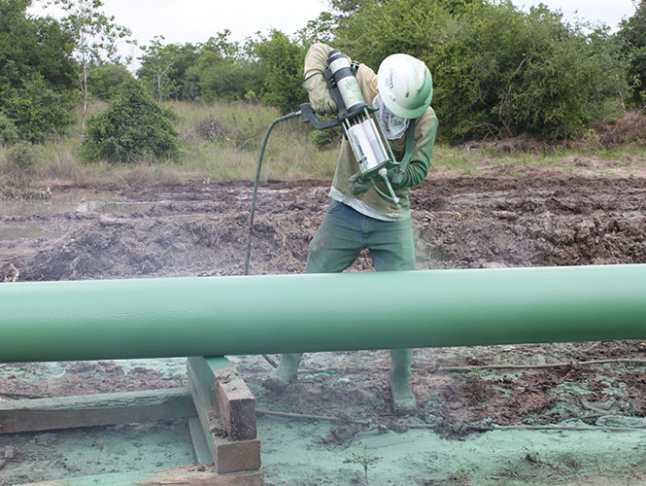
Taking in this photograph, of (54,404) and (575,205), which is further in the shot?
(575,205)

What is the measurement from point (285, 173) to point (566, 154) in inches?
243

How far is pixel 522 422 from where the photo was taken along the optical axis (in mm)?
3066

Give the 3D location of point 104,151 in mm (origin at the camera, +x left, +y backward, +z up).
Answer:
(4230, -11789, 1776)

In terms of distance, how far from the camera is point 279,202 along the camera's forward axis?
855 cm

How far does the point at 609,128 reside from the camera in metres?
14.3

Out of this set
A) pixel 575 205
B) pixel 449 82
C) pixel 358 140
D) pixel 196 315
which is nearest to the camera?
pixel 196 315

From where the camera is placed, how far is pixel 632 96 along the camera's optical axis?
16406 millimetres

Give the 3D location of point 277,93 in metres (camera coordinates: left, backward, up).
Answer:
(1.28, -17.11, 4.19)

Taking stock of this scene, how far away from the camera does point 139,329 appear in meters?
2.17

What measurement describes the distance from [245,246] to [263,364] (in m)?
2.41

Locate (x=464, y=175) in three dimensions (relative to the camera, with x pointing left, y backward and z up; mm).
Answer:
(-2692, -11562, 1281)

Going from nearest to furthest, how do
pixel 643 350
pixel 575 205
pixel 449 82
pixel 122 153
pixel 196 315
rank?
pixel 196 315 < pixel 643 350 < pixel 575 205 < pixel 122 153 < pixel 449 82

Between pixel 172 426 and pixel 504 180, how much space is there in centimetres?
878

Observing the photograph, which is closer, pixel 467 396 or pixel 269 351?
pixel 269 351

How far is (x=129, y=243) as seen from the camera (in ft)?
18.8

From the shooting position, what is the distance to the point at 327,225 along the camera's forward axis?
317 centimetres

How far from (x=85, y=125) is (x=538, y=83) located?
32.7ft

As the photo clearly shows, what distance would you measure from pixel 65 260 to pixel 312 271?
3.07 metres

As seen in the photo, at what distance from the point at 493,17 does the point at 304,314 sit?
45.9 ft

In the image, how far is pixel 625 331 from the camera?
7.61 feet

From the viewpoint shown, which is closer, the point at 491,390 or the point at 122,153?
the point at 491,390

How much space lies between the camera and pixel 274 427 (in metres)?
2.96
